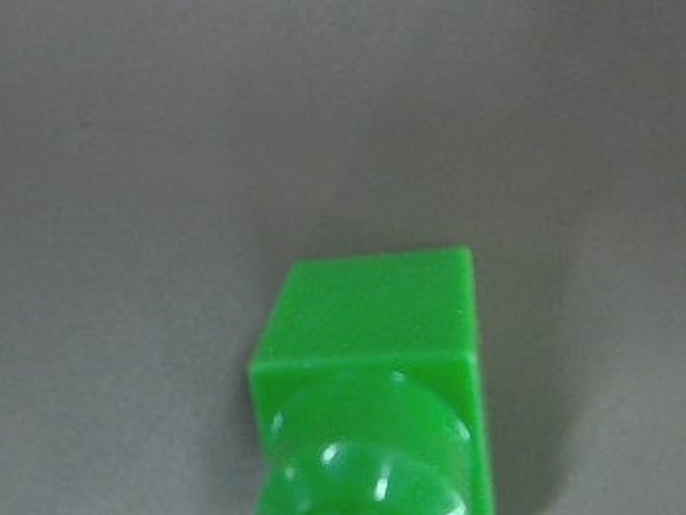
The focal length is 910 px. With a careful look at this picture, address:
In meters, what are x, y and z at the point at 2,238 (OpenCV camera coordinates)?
(-0.063, -0.003, 0.167)

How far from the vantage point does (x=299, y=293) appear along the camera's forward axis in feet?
0.48

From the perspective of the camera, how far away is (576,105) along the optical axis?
0.15 meters

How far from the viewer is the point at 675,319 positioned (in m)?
0.16

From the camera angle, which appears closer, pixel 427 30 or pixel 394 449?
pixel 394 449

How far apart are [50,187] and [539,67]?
0.09 m

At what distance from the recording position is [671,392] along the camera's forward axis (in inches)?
6.44

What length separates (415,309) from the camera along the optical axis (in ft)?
0.45

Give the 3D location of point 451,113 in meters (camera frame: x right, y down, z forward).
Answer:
(0.018, -0.024, 0.149)

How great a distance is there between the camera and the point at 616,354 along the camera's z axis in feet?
0.53

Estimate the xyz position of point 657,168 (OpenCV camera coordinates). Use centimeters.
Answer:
(5.1, -1.5, 14.9)

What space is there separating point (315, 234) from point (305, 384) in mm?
39

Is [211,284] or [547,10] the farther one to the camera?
[211,284]

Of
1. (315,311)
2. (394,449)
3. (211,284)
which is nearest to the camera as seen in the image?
(394,449)

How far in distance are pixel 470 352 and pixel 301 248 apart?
4.5 cm

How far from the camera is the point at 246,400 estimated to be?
0.571 feet

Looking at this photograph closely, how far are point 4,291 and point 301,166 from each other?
0.06 m

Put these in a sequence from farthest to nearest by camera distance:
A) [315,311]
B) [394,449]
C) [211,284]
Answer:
[211,284] → [315,311] → [394,449]

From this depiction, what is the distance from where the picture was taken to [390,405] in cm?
12.1

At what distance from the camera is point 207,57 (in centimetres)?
15.0

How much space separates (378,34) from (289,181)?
30 mm
